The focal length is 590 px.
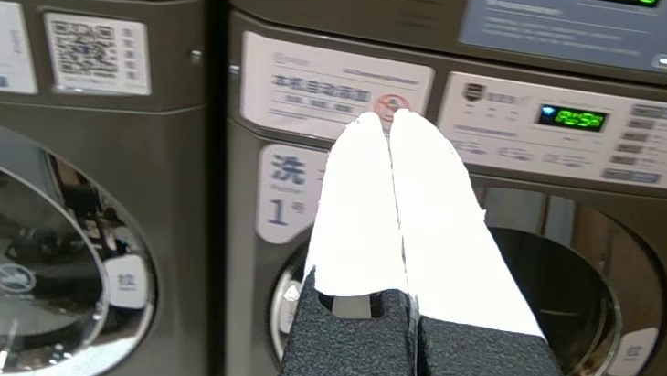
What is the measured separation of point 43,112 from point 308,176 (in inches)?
11.97

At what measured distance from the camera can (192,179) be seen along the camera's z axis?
0.75 meters

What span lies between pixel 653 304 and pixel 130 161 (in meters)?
0.69

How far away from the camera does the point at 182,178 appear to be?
2.429ft

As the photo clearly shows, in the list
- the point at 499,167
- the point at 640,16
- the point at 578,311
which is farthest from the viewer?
the point at 578,311

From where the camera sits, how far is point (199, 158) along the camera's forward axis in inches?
28.91

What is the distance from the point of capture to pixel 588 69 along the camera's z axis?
0.56m

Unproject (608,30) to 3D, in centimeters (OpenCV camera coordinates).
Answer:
(25.2, -14.4, 53.5)

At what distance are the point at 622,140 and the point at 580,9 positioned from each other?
0.16 m

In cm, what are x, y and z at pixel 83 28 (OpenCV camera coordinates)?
(-25.5, -16.3, 60.2)

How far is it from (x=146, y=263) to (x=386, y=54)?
0.46 meters

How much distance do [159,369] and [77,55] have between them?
1.813ft

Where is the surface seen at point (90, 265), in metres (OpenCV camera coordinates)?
(-0.331, 0.105, 0.823)

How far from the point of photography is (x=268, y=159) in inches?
26.47

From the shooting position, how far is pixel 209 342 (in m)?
0.97

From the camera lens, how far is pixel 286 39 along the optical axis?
0.58 metres

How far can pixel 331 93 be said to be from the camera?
60.7 cm

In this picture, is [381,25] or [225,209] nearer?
[381,25]

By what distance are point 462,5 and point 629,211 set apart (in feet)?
1.06

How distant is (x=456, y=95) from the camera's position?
0.59m

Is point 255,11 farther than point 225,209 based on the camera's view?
No

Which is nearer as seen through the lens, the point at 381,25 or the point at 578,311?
the point at 381,25

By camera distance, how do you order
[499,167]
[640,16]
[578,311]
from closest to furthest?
[640,16] → [499,167] → [578,311]
